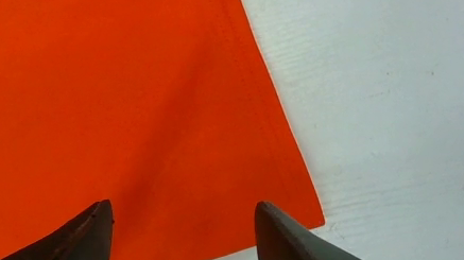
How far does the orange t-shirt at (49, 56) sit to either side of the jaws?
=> I need to move sideways to line up with the orange t-shirt, and the move is 8.4 cm left.
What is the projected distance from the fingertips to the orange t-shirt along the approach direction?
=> The forward offset of the orange t-shirt from the gripper's fingertips along the tool axis is 13.3 cm.
